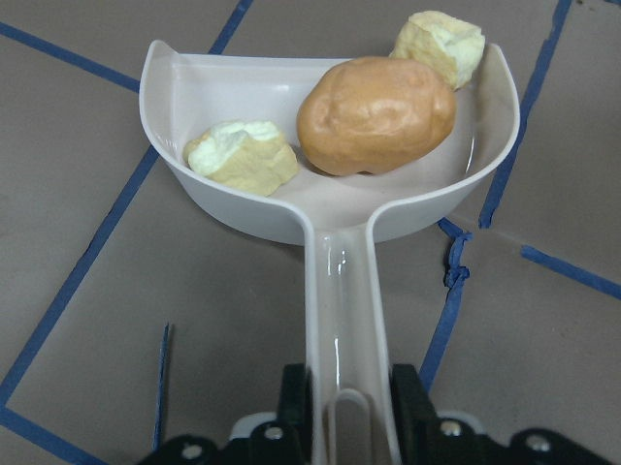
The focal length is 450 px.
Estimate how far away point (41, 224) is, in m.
0.315
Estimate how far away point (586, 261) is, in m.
0.311
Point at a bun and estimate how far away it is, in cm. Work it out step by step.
Pixel: (378, 111)
Edges: (297, 119), (455, 110)
Span in the image = √((455 - 297)² + (119 - 110)²) = 158 px
Physical span ≈ 8.2 cm
Depth = focal length × physical span / span in the image = 450 × 8.2 / 158 = 23.4 cm
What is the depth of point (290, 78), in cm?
28.8
